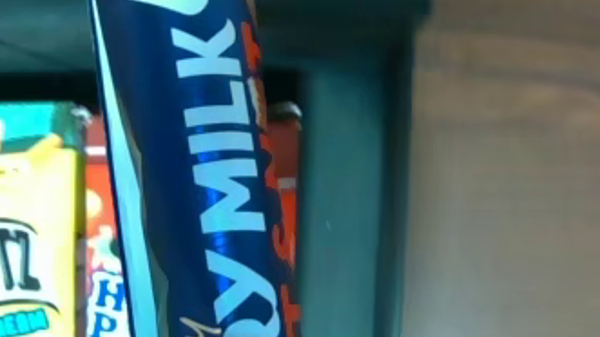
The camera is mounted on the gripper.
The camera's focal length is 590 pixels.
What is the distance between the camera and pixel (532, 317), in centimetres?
About 23.0 centimetres.
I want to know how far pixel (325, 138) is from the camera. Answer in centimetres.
Roughly 22.9 centimetres from the viewpoint.
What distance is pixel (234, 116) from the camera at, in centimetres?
About 8.2 centimetres from the camera.
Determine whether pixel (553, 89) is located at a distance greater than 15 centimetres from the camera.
Yes.
